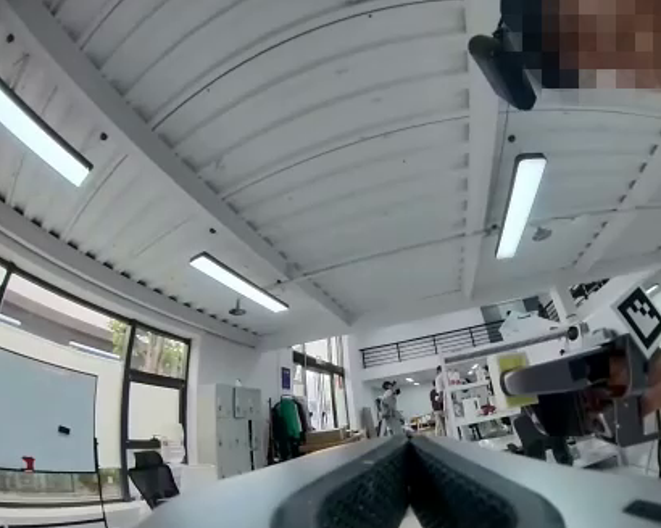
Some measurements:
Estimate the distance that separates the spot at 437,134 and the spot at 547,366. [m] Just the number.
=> 1.75
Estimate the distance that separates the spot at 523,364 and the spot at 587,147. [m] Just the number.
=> 2.40
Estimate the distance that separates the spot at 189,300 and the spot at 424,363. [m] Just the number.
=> 4.49
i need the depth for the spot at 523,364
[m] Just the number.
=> 0.16
